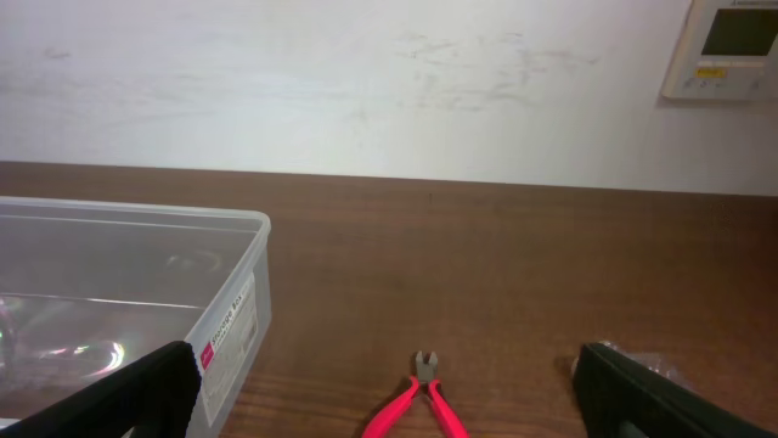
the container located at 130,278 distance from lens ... 0.344 meters
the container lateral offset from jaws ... left 0.226 meters
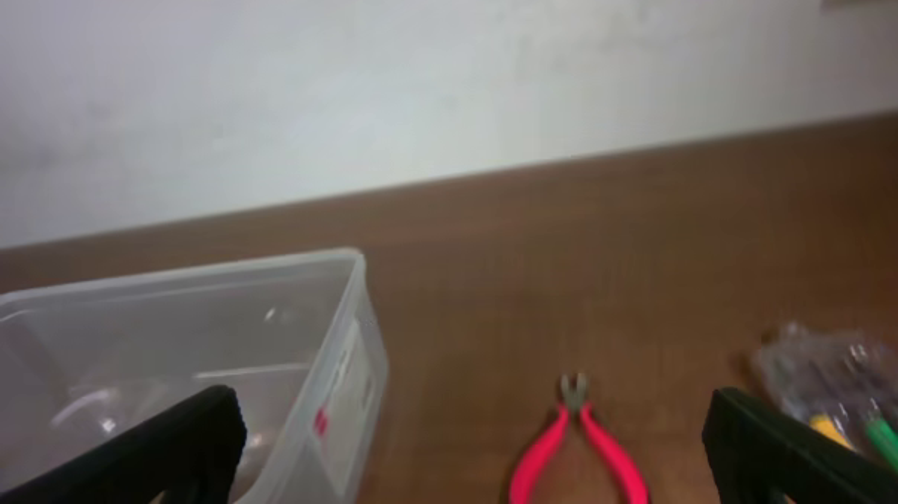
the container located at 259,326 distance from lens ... 0.360 meters
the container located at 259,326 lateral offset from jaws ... left 0.160 meters
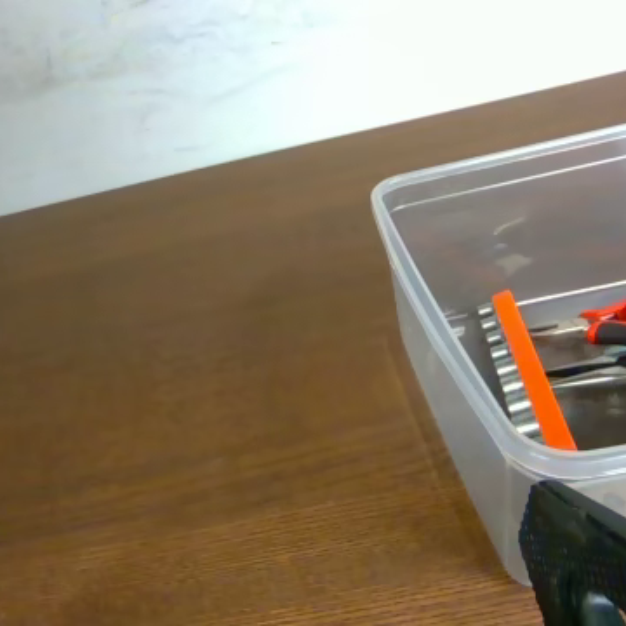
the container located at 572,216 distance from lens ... 0.308 meters
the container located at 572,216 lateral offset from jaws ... right 0.173 meters
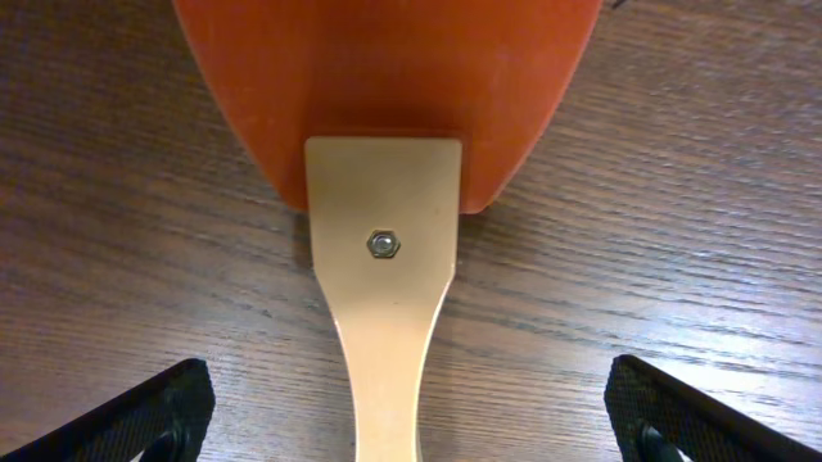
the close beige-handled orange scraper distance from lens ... 0.090 meters
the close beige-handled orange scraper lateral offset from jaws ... left 0.004 meters
